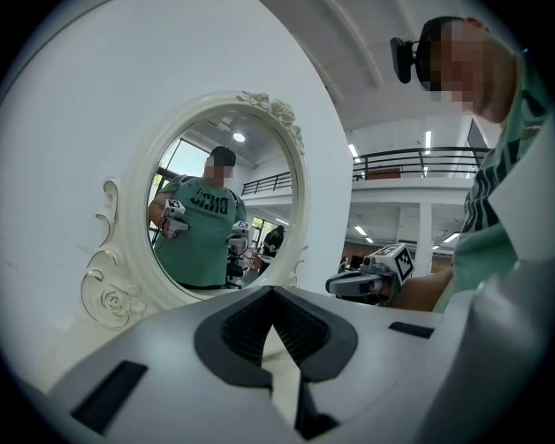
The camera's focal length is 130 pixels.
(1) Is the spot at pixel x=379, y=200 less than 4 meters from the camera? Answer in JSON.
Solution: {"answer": true}
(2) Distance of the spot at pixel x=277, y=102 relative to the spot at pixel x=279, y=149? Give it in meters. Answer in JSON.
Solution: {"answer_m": 0.167}
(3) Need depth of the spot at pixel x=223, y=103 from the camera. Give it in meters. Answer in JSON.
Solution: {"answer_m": 0.250}
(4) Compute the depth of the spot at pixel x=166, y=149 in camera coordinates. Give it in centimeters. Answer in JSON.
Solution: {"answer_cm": 20.3}
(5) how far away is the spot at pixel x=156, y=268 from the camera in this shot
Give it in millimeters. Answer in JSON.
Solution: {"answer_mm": 210}
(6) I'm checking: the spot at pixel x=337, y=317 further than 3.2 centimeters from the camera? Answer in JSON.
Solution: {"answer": true}
